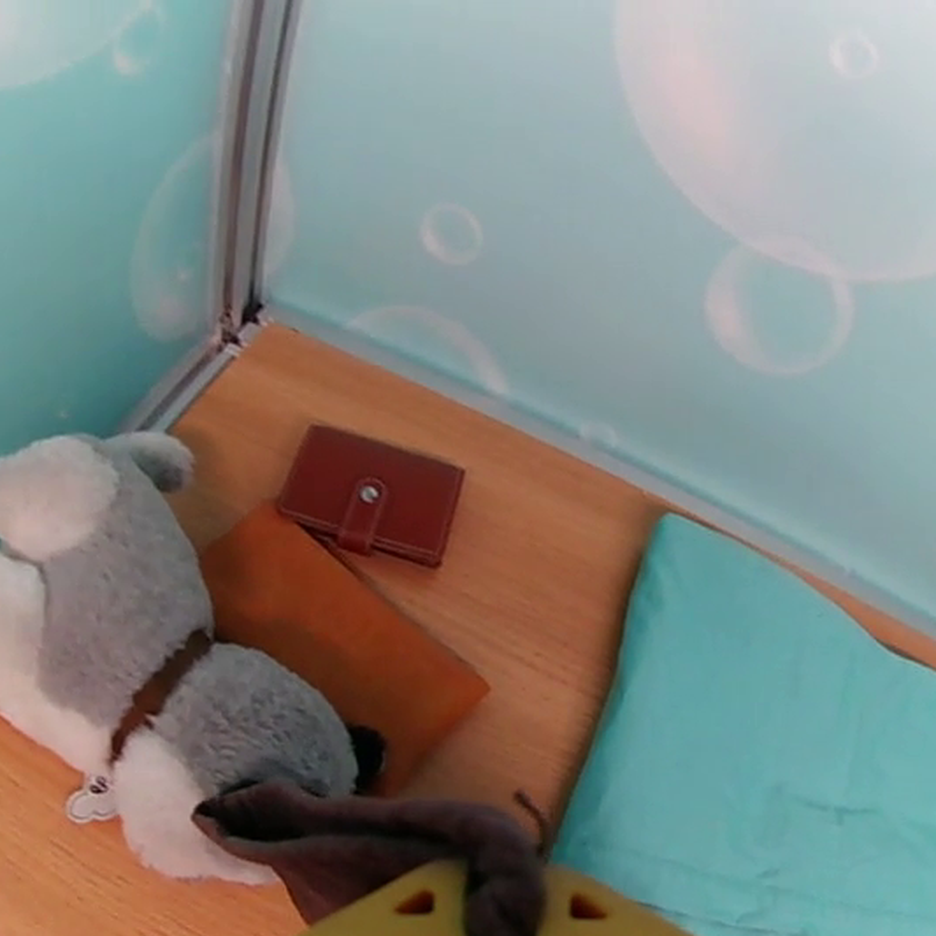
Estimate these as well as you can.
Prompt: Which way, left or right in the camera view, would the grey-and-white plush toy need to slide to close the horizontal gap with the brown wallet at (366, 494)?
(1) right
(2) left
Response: (1) right

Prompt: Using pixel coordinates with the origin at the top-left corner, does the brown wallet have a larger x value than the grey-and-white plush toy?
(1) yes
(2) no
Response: (1) yes

